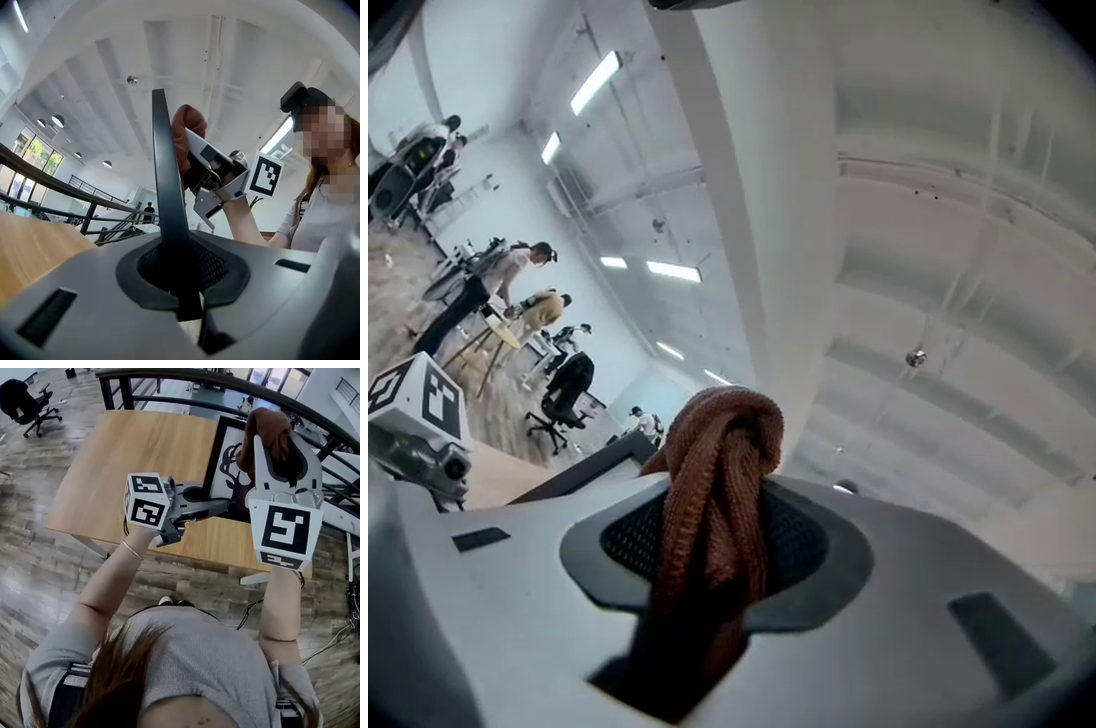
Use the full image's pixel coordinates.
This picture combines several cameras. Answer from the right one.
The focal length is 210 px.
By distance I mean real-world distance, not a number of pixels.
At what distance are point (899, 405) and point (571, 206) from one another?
8366 millimetres

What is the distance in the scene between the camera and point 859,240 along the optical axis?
1996mm

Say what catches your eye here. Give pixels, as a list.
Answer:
- cloth [712, 482]

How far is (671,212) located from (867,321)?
3.629 metres

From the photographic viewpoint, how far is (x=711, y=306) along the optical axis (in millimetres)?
4939

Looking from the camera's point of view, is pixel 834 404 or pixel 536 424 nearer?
pixel 536 424

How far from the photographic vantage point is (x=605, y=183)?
10.343 ft

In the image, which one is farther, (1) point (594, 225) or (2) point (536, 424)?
(1) point (594, 225)

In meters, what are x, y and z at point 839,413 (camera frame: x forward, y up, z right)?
(4.633, -1.114, 2.469)

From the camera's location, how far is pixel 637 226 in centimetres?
404.8

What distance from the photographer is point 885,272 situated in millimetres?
2065

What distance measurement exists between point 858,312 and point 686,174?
116.58 inches

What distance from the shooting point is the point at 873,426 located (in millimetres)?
4141

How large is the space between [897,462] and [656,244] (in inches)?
289.47

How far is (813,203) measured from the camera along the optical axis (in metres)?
1.343

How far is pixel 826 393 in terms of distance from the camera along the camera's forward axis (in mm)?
4512

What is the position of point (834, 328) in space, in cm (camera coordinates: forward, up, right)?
(322.9, 55.0, 162.9)

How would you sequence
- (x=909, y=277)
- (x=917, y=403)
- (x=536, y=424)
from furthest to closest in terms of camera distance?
(x=917, y=403)
(x=536, y=424)
(x=909, y=277)
